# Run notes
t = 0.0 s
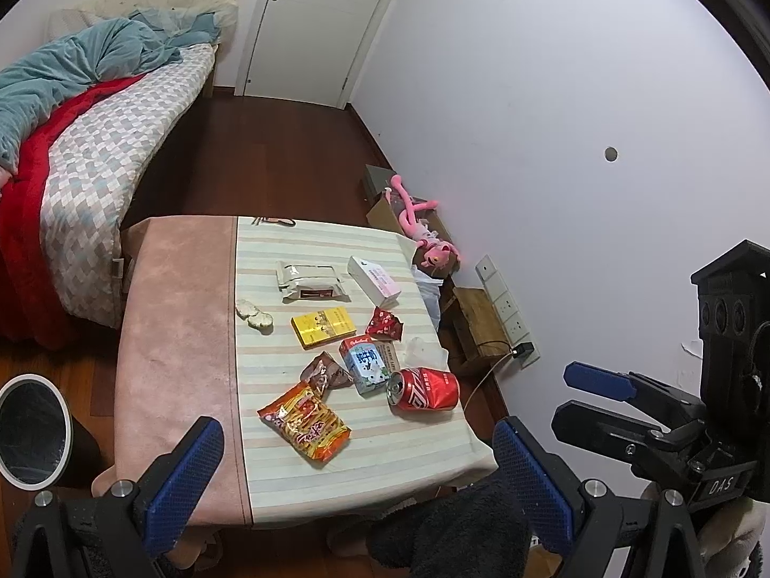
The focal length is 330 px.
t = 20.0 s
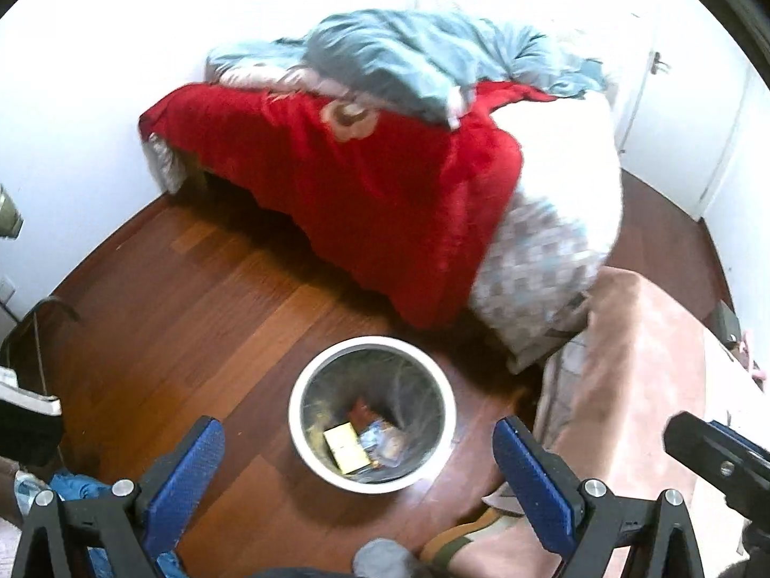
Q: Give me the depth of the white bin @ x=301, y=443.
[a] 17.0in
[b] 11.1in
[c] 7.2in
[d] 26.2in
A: [a] 17.0in
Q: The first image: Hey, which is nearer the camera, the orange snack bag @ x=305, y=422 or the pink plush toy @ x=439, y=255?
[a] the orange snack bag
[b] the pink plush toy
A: [a] the orange snack bag
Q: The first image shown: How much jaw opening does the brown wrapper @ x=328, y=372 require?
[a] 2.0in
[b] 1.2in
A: [a] 2.0in
